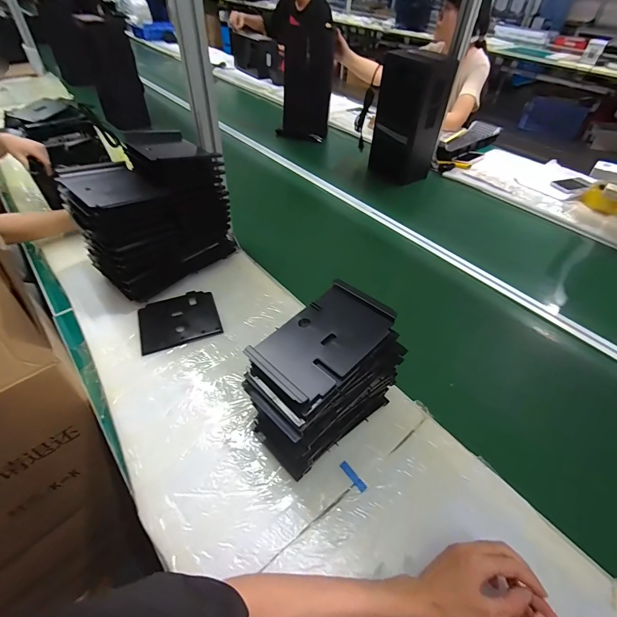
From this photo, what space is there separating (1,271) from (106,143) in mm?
811

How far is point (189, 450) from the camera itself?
0.522m

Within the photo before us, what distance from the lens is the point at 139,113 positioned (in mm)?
1498

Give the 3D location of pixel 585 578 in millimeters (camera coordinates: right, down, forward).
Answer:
(350, 342, 416)

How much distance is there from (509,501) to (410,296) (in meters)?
0.555

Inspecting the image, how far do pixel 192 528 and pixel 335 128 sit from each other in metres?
1.486

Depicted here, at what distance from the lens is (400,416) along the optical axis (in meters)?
0.567

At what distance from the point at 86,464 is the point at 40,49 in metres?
2.318

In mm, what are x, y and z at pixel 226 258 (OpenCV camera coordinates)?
(-201, -121, 828)

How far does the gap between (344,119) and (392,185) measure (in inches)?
25.85

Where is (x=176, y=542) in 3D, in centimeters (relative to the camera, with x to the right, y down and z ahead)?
(-17.6, 31.2, 44.0)

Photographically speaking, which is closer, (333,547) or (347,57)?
(333,547)

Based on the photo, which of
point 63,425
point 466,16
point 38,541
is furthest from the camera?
point 466,16

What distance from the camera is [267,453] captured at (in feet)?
1.704

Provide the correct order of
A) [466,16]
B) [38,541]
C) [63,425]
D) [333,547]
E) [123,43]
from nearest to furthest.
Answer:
[333,547], [63,425], [38,541], [466,16], [123,43]

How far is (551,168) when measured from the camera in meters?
1.323

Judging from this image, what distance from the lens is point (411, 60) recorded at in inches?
38.40

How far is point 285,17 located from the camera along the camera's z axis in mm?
2233

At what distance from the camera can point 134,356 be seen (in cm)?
64.0

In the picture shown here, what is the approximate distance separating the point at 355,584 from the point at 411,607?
0.206 ft

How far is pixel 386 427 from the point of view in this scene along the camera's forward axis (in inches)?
21.65

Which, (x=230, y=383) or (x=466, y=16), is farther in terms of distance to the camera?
(x=466, y=16)

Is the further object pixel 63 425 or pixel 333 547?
pixel 63 425
